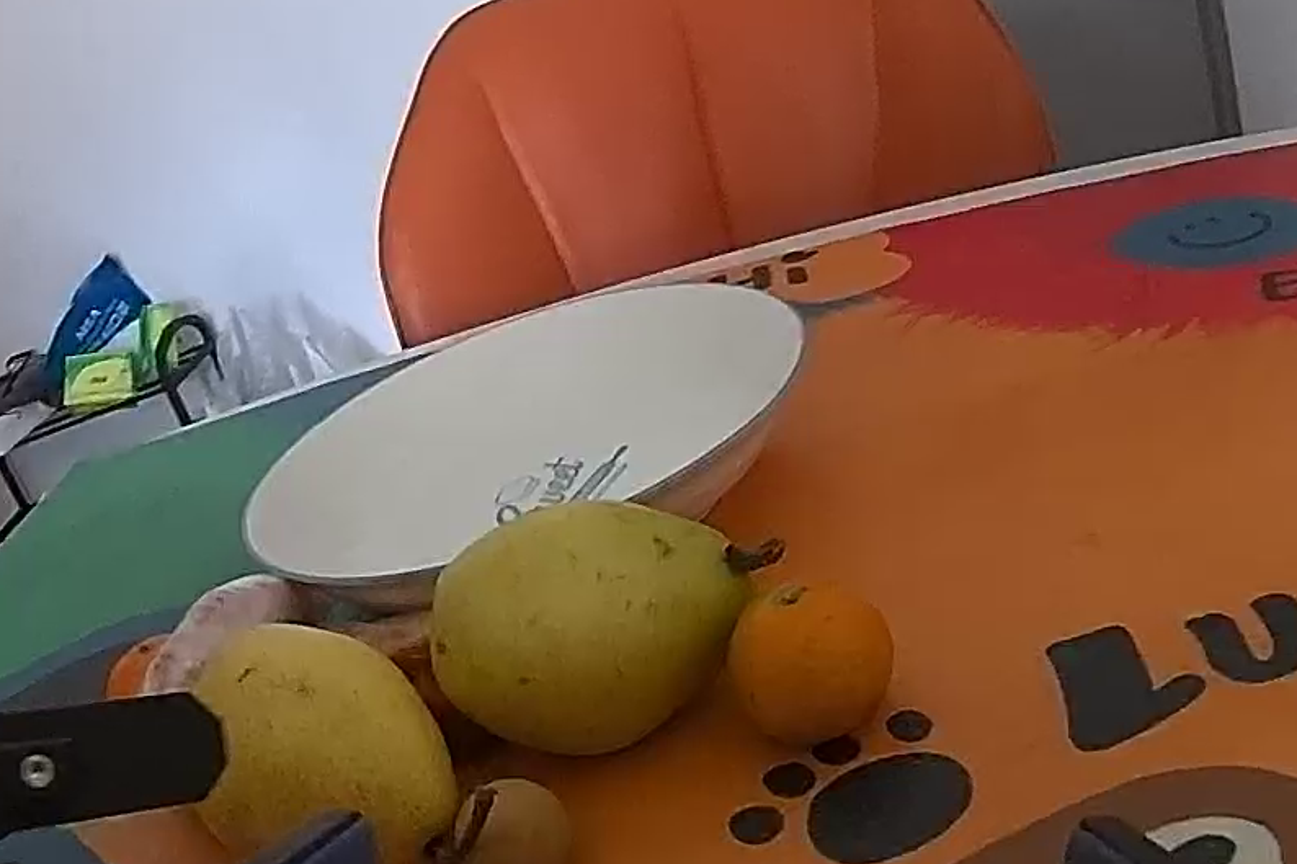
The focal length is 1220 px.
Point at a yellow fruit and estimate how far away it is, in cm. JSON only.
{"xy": [579, 626], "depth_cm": 27.1}
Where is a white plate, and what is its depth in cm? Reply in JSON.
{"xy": [642, 397], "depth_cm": 45.5}
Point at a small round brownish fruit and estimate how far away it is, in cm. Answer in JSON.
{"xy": [515, 832], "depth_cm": 25.5}
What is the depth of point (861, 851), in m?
0.250
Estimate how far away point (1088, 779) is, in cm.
24.7
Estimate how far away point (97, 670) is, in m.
0.428
